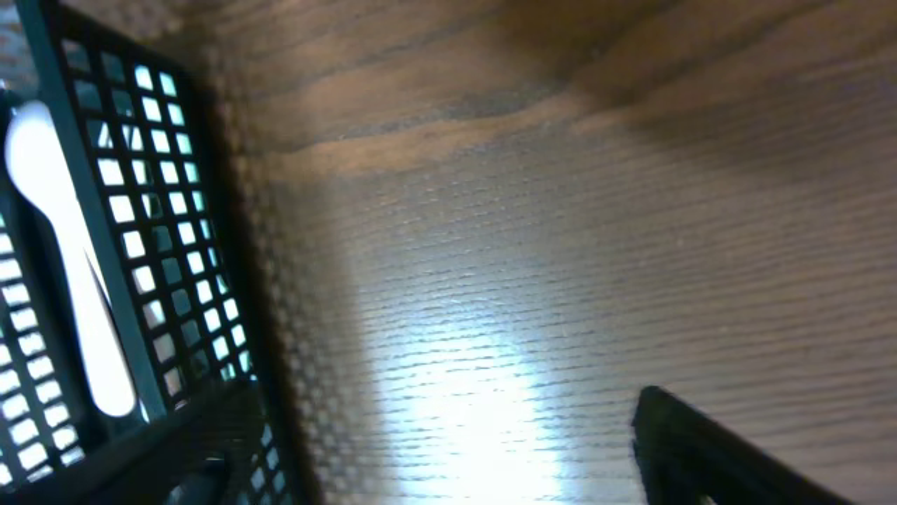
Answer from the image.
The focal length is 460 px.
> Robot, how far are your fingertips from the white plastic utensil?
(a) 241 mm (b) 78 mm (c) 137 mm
a
